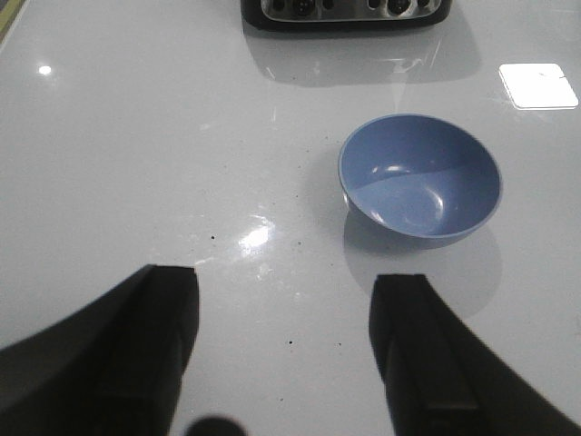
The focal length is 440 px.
1. Guess how far the spot at pixel (280,249) is from the lens.
(A) 100 mm
(B) 249 mm
(C) 157 mm
(D) 393 mm
D
2. What's the depth of the spot at pixel (90,135) in this frame?
(A) 2020 mm
(B) 1244 mm
(C) 766 mm
(D) 472 mm
D
3. Depth estimate for the spot at pixel (338,370), please.
(A) 335 mm
(B) 618 mm
(C) 181 mm
(D) 1140 mm
A
4. Tell me: the spot at pixel (83,387) or the spot at pixel (7,73), which is nearer the camera?
(A) the spot at pixel (7,73)
(B) the spot at pixel (83,387)
B
